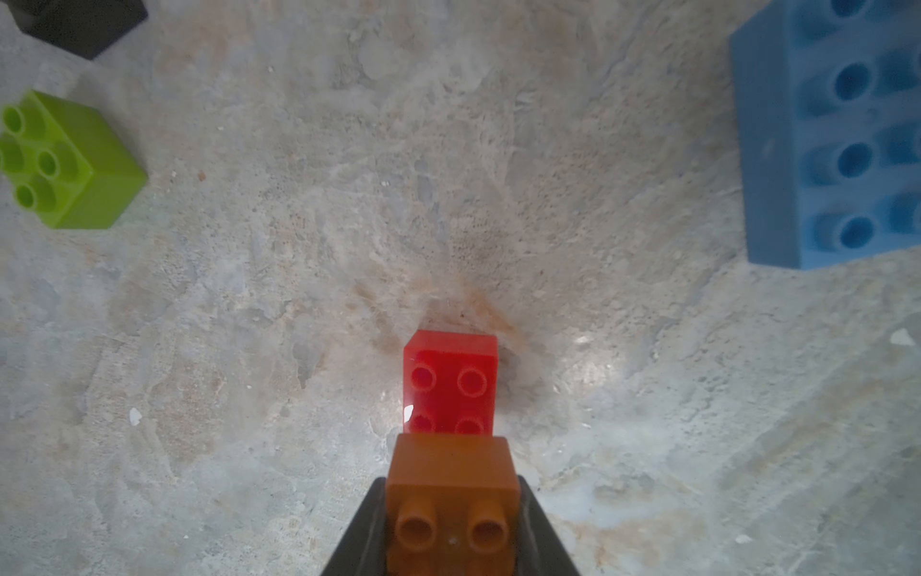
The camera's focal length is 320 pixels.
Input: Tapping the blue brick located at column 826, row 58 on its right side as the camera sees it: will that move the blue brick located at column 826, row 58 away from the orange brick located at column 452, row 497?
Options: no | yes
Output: no
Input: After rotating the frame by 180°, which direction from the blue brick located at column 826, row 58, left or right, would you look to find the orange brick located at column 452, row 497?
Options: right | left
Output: right
